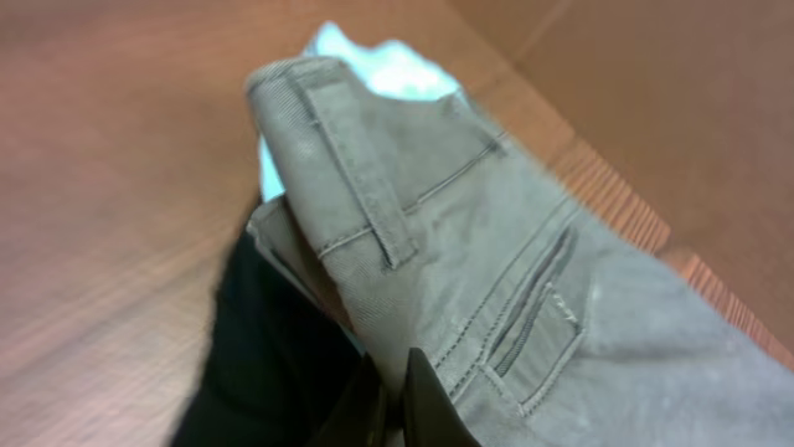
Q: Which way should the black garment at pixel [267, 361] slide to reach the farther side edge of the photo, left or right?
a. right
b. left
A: a
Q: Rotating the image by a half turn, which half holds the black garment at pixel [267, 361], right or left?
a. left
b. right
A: b
